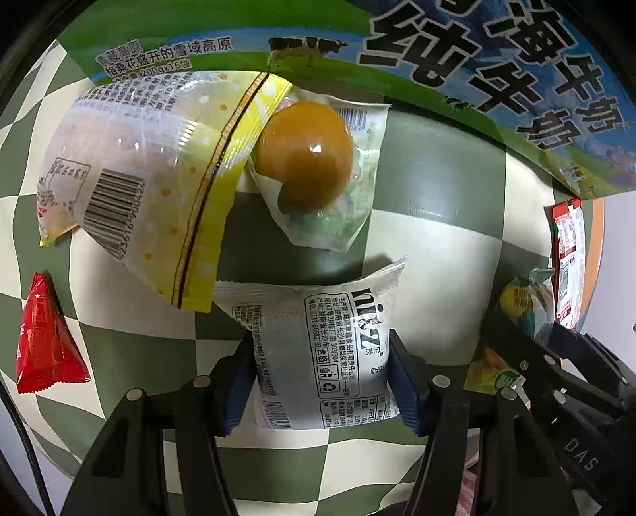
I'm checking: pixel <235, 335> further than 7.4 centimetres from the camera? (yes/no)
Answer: Yes.
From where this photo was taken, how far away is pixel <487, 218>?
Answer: 12.4 centimetres.
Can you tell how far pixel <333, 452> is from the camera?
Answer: 14.1 centimetres.
